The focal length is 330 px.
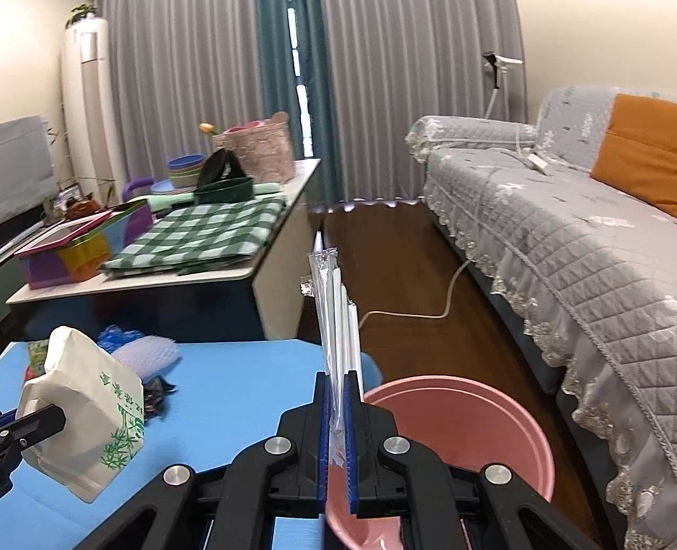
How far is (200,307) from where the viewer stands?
15.76 inches

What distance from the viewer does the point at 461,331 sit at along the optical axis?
0.89m

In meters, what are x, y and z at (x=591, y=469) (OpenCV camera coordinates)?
(0.462, 0.334, 0.375)

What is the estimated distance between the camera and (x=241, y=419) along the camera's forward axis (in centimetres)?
30.4

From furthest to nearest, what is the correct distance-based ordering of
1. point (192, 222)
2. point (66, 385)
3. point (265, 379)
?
point (192, 222)
point (265, 379)
point (66, 385)

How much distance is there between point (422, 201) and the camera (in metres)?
2.18

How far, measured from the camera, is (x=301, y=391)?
337 mm

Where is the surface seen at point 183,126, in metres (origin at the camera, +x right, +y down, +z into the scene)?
(-1.075, -1.066, 1.951)

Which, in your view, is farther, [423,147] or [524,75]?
[524,75]

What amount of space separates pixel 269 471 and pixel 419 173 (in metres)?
2.25

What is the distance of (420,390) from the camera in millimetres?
379

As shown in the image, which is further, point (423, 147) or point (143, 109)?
point (143, 109)

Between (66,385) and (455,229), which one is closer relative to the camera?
(66,385)

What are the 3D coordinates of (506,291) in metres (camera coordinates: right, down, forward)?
(0.419, 0.035, 0.742)

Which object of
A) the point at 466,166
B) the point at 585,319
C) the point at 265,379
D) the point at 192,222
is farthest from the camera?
the point at 466,166

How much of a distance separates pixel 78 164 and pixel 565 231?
8.003 feet

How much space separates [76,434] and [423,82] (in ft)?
7.53

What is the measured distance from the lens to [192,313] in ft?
1.32

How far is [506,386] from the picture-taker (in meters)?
0.68

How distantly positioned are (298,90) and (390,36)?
2.340 feet

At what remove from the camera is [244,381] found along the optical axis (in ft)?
1.16

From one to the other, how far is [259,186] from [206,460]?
66.3 cm

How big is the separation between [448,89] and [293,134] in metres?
1.08
